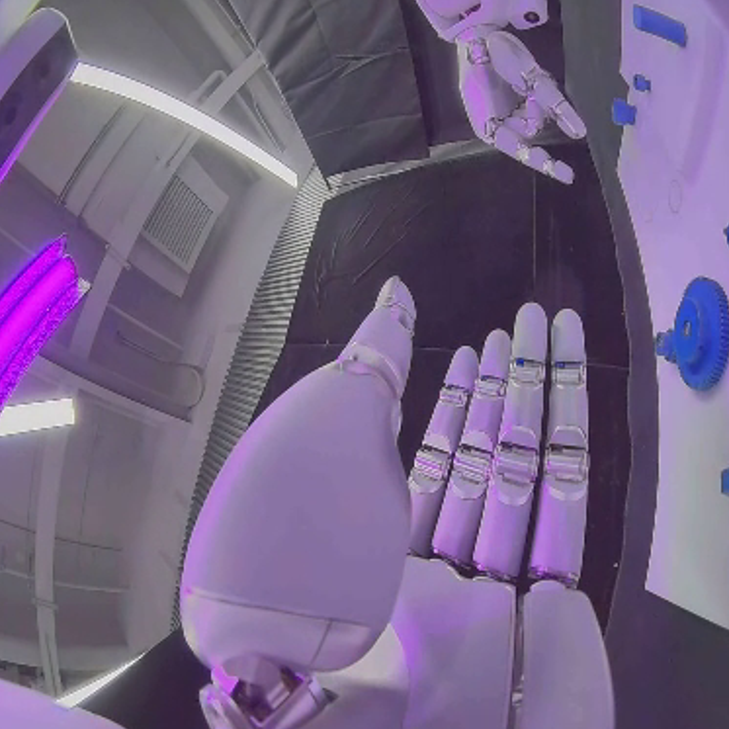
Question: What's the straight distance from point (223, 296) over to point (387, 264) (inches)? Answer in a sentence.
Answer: The distance from point (223, 296) to point (387, 264) is 57.2 inches.

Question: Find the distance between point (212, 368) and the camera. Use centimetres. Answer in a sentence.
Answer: Along the camera's viewing axis, point (212, 368) is 169.3 centimetres out.

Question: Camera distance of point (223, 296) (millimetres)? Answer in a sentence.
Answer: Along the camera's viewing axis, point (223, 296) is 1867 millimetres out.

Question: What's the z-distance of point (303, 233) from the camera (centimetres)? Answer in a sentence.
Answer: Point (303, 233) has a depth from the camera of 145.5 centimetres.

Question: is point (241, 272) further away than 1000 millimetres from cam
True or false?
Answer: true

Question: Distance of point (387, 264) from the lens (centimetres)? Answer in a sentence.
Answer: The depth of point (387, 264) is 101.0 centimetres.

